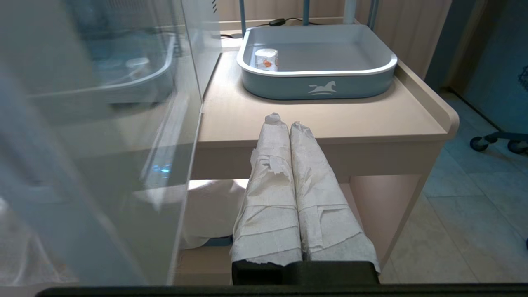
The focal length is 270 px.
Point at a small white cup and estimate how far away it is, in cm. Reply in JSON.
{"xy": [266, 59], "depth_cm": 57.9}
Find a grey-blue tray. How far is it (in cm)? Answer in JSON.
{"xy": [321, 85], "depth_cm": 53.5}
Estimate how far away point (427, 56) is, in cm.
104.3
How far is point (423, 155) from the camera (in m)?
0.494
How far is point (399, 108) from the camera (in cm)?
51.6
